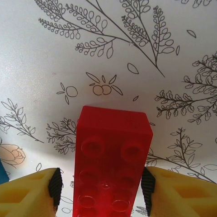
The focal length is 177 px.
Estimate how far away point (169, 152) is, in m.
0.10
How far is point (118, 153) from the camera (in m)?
0.08
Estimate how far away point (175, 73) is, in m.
0.08
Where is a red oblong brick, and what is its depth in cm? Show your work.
Pixel: (112, 167)
Opposite edges: (75, 161), (144, 164)
Apparent size = √((144 - 75)² + (164 - 161)²) = 69 px
Real size ≈ 3.1 cm
Depth = focal length · real size / apparent size = 177 · 3.1 / 69 = 8.0 cm
